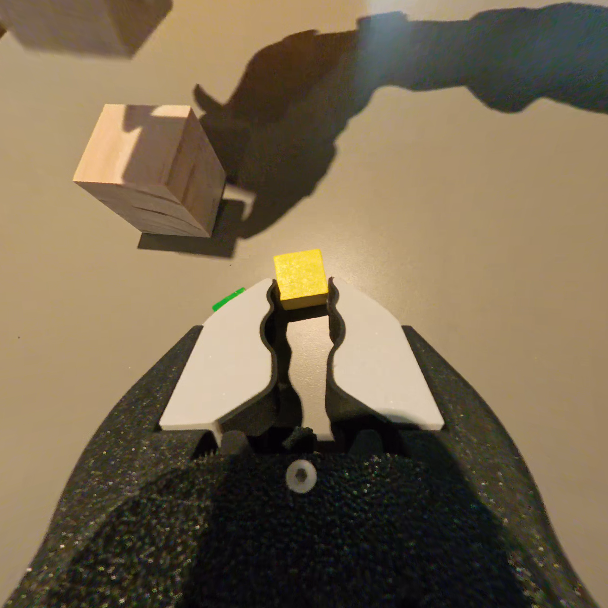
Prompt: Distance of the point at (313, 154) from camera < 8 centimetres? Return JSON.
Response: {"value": false}

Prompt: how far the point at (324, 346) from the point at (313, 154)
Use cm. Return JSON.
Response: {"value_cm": 13.6}

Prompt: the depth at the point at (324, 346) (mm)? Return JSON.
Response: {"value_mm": 146}

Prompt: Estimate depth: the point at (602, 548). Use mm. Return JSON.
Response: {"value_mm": 112}

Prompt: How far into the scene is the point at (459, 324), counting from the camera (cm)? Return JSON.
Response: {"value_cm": 14.3}

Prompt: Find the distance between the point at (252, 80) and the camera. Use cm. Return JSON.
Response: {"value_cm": 20.6}

